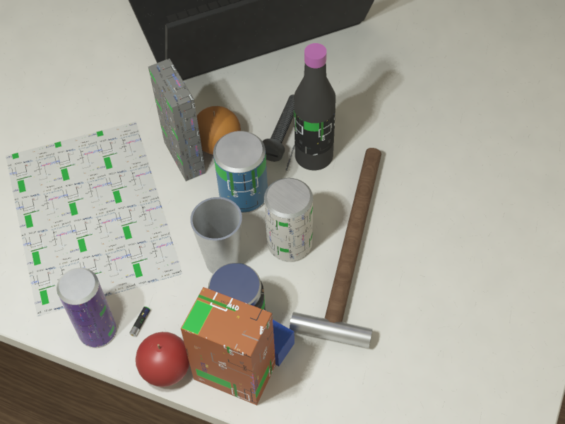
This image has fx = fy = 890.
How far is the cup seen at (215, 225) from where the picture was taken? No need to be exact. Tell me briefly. Its depth is about 1.3 metres.
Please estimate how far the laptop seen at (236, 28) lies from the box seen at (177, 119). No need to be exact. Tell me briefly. Roughly 0.2 metres.
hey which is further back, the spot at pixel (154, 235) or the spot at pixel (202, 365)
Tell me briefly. The spot at pixel (154, 235), by depth.
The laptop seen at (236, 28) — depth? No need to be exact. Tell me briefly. Close to 1.4 metres.
